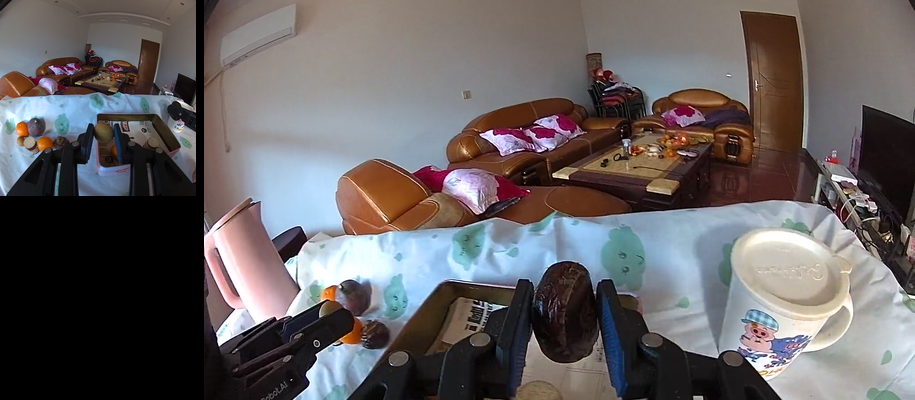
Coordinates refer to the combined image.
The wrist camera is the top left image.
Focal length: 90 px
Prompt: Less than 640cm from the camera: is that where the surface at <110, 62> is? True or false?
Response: true

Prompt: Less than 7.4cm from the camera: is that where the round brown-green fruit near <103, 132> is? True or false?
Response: false

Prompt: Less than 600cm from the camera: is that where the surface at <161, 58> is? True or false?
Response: true

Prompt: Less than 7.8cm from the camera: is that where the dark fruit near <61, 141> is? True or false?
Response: false

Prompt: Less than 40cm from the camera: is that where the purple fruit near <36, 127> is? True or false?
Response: true

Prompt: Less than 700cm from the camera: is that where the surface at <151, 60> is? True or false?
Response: true

